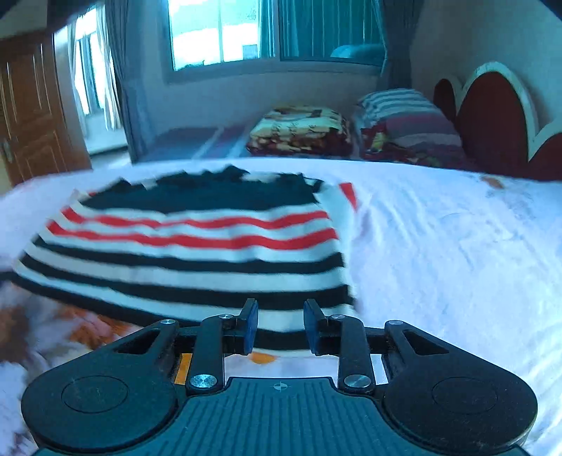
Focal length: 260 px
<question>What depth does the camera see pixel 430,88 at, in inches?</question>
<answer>53.2 inches</answer>
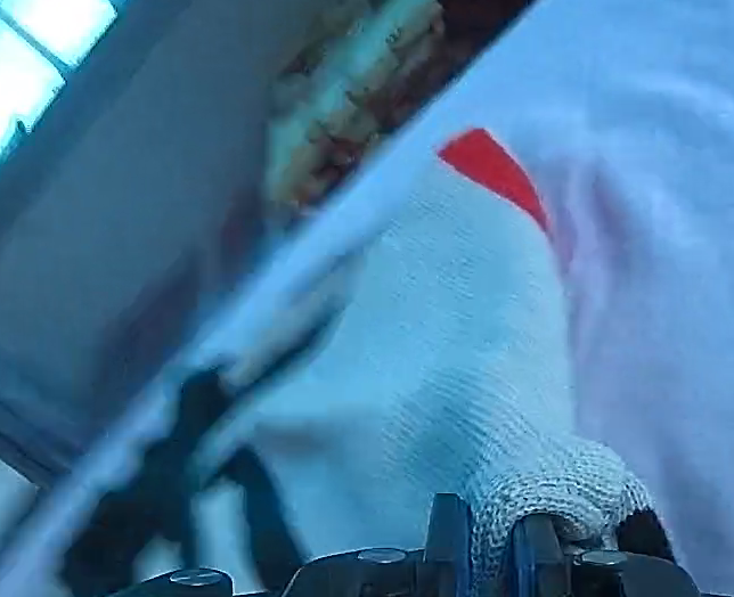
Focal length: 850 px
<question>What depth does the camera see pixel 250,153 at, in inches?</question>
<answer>71.6 inches</answer>
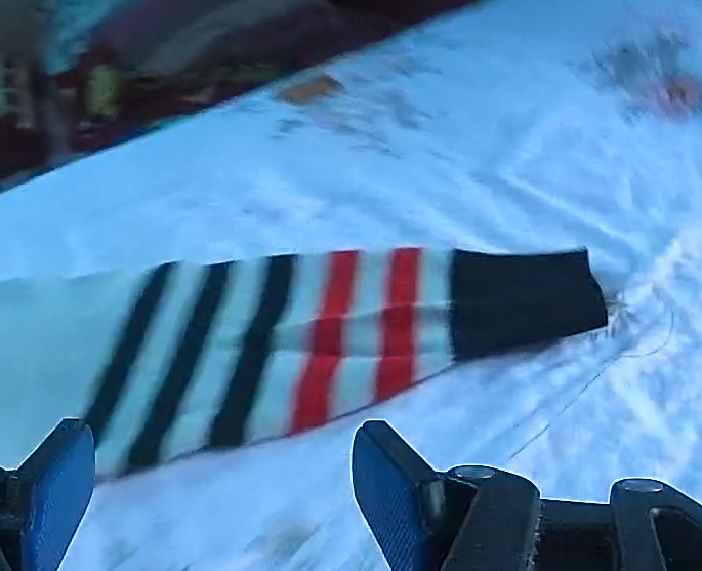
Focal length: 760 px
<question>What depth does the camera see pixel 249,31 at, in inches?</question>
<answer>51.2 inches</answer>
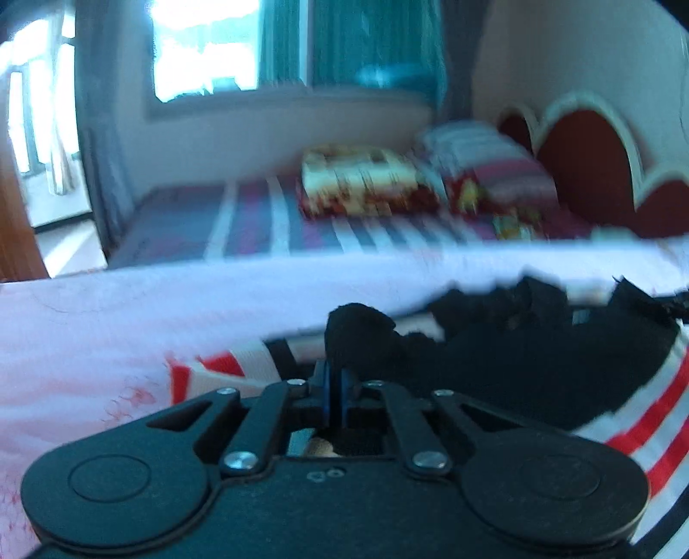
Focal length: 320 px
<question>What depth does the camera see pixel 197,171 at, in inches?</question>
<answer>54.5 inches</answer>
